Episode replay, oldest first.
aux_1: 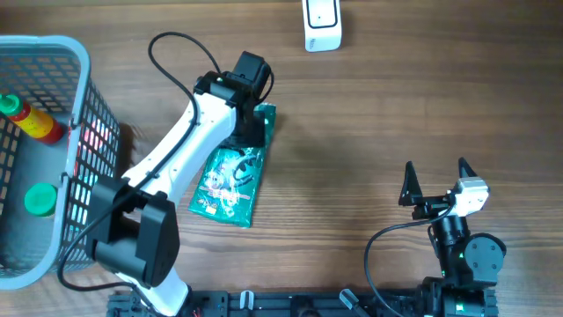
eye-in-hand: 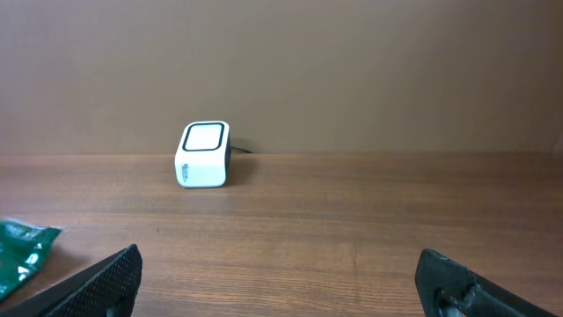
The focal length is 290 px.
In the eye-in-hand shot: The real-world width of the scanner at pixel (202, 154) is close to 0.096 meters.
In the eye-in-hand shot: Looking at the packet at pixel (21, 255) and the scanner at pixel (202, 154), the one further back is the scanner.
